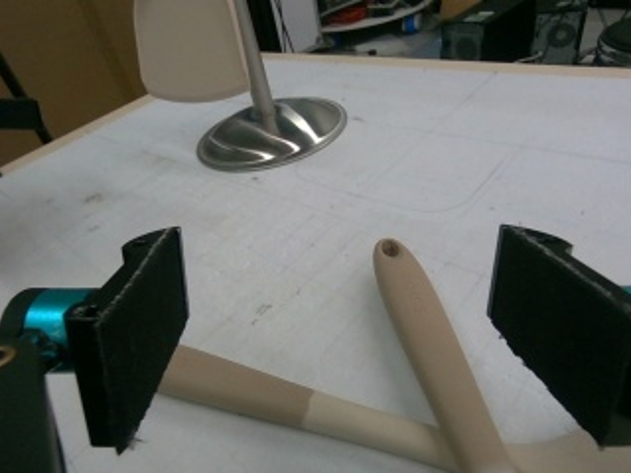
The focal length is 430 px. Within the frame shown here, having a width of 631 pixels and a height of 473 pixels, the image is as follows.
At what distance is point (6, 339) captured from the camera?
0.061 meters

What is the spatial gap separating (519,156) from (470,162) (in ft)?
0.106

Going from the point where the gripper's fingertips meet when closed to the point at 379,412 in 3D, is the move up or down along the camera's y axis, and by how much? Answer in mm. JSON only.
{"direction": "down", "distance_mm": 63}

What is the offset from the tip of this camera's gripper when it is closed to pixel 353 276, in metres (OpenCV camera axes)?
(0.018, 0.016, 0.129)

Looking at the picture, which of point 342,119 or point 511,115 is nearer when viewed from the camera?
point 511,115

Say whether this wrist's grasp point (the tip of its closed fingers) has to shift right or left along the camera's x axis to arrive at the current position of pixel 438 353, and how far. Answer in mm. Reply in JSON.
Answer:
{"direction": "right", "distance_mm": 45}

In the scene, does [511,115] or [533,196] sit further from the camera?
[511,115]

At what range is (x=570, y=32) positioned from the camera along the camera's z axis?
4.895 ft

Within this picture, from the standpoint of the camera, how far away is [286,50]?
2472 mm

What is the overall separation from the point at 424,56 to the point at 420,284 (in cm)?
248.8

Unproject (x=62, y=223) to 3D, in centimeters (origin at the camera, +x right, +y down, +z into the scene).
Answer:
(-21.6, -1.1, 35.3)

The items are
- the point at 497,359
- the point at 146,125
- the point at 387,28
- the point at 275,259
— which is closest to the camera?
the point at 497,359

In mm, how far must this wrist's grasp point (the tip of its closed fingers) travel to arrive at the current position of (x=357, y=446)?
95

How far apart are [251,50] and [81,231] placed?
0.681 feet

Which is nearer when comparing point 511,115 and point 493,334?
point 493,334

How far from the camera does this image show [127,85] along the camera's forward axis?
6.215 ft

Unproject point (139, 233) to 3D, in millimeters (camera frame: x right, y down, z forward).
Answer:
(-134, -2, 319)

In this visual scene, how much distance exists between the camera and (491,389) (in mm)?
177

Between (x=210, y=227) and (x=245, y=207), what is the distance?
0.030m

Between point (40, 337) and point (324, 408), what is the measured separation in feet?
0.408

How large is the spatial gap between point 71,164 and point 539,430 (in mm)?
480

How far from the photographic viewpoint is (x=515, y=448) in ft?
0.519

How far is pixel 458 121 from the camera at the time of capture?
14.14 inches

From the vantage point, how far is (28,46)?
159.9 cm

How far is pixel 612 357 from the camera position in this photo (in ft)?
0.223

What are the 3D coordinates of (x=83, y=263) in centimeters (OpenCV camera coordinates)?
(-16.8, 1.9, 30.2)

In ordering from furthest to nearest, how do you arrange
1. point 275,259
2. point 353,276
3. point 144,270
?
1. point 275,259
2. point 353,276
3. point 144,270
